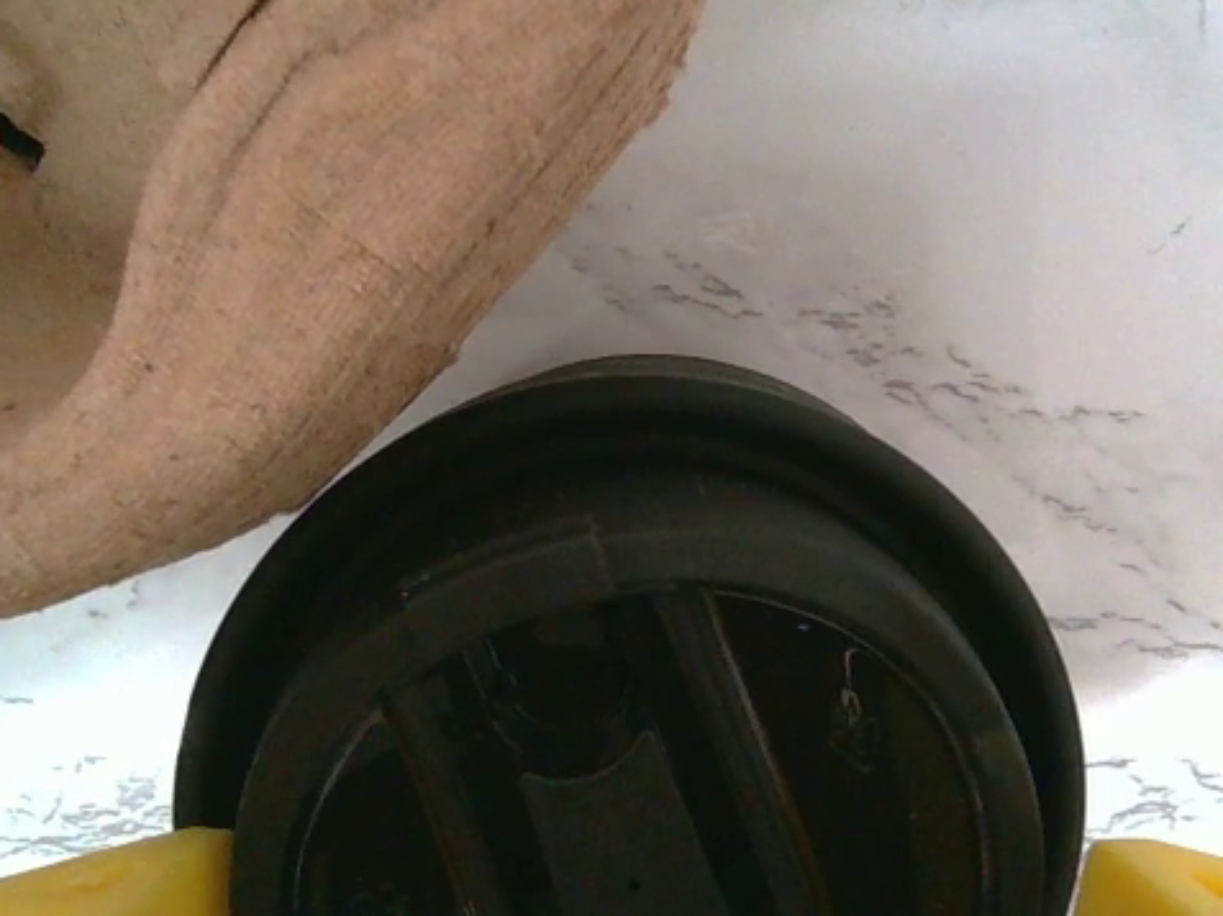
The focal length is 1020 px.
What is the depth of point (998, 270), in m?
0.138
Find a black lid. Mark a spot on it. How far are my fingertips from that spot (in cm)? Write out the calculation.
Where the fingertips would meet: at (663, 880), depth ≈ 9.3 cm
Black lid: at (616, 745), depth ≈ 8.5 cm
Forward = object depth - fingertip depth = 8.5 - 9.3 = -0.8 cm
Right of the fingertips ≈ -0.4 cm
Down from the fingertips ≈ -1.5 cm
Total distance = sqrt(forward^2 + right^2 + down^2) = sqrt((-0.8)^2 + (-0.4)^2 + (-1.5)^2) = 1.7 cm
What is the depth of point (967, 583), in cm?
9.7
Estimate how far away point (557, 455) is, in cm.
9.4
